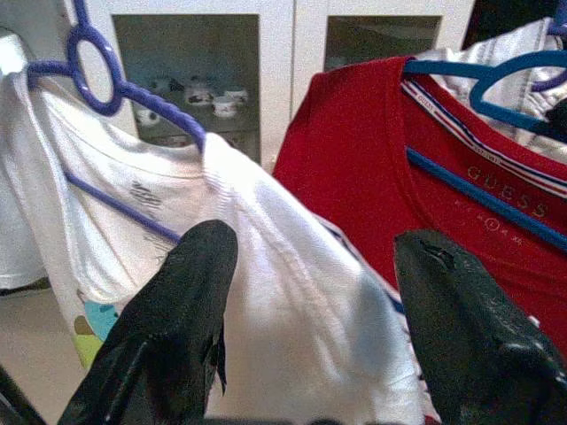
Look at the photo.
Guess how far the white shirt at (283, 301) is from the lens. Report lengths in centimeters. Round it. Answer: around 16 cm
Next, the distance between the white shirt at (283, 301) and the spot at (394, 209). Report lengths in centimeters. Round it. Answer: around 15 cm
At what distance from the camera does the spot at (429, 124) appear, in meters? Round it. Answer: around 0.25 m
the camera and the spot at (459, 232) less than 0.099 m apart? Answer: no
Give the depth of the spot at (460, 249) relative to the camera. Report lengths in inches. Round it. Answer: around 3 in
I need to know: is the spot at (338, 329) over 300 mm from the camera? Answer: no
